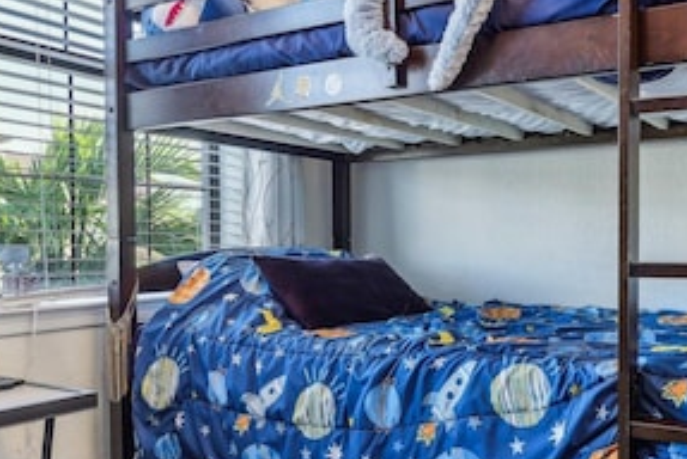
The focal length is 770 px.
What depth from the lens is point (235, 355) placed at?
2.24 metres

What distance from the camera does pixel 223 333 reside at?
234 cm

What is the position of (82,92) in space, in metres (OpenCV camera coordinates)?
(-0.88, -0.47, 2.85)

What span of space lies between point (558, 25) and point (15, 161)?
184 cm

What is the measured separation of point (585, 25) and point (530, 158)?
1.56 metres

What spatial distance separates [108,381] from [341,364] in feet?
3.32

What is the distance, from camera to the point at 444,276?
3.32m

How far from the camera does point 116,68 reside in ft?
8.30

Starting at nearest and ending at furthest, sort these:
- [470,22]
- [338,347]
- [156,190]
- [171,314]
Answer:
[470,22]
[338,347]
[171,314]
[156,190]

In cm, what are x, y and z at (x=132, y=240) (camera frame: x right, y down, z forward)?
(-67, 4, 263)

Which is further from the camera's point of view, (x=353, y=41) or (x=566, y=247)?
(x=566, y=247)

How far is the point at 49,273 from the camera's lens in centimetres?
274

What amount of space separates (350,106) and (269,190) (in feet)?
4.52

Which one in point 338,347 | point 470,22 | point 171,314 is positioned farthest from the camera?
point 171,314

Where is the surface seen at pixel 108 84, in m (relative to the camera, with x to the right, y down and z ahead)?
(-0.71, -0.44, 2.55)

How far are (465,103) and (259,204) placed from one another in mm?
1395

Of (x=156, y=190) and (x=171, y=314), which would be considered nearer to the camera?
(x=171, y=314)

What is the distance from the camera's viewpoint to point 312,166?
3.55m

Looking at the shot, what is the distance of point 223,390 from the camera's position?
2.23 metres

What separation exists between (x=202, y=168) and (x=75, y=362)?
0.95 m

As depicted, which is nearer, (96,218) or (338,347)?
(338,347)

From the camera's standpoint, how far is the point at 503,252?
3.13m

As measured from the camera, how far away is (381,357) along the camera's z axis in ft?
6.34
